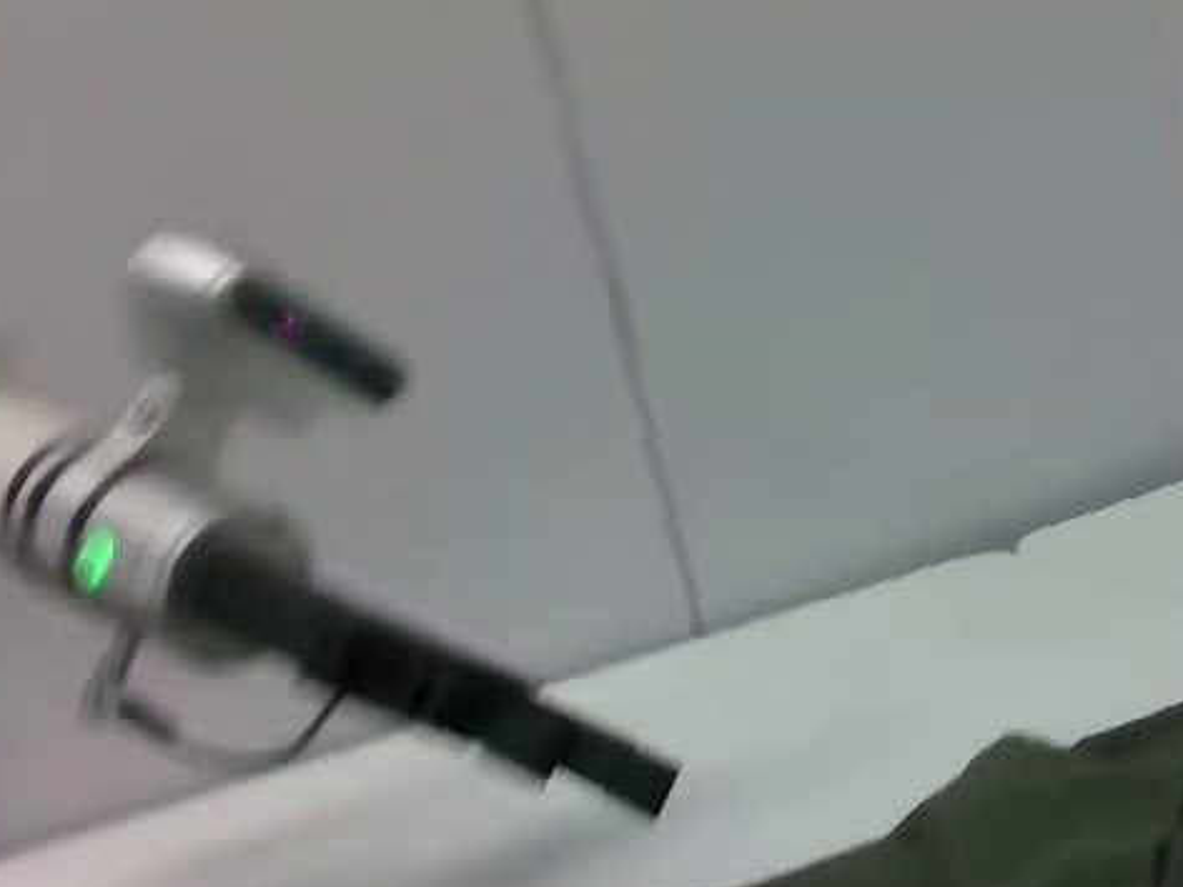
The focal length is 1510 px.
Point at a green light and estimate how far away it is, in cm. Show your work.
Pixel: (93, 565)
Edges: (80, 592), (110, 531)
Span in the image = sqrt((110 - 80)^2 + (592 - 531)^2) = 68 px
Real span ≈ 2.2 cm
Depth = focal length * real span / span in the image = 1510 * 2.2 / 68 = 48.9 cm
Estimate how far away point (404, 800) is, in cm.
73.8
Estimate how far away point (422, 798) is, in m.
0.738
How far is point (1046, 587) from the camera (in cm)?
85.4
